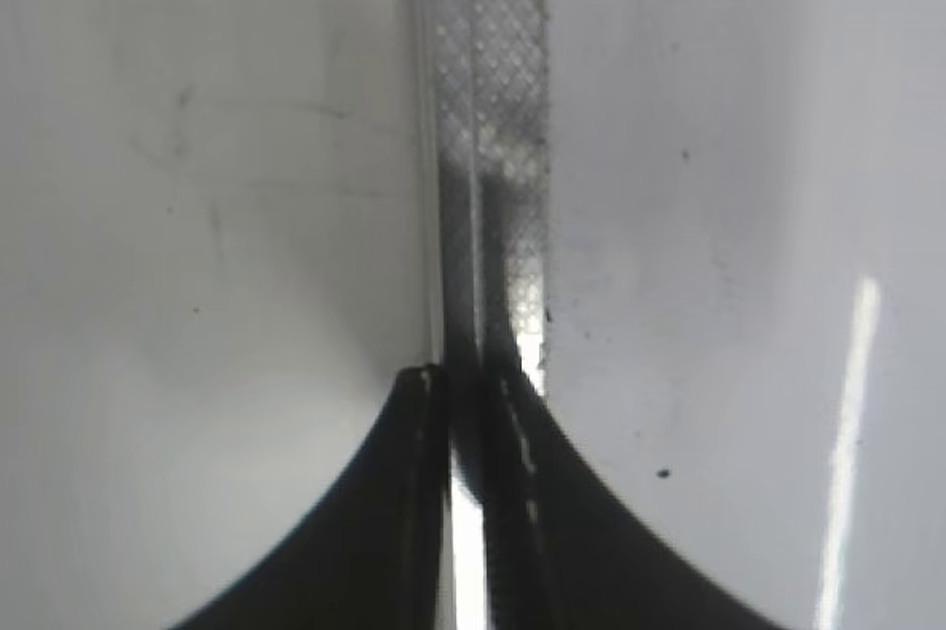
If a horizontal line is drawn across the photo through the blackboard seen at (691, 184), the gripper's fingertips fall below it.
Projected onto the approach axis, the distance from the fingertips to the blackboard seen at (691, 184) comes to 1.0 cm.
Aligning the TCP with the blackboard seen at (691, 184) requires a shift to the right.
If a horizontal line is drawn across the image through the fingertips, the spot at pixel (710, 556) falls below it.
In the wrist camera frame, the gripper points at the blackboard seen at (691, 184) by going up.
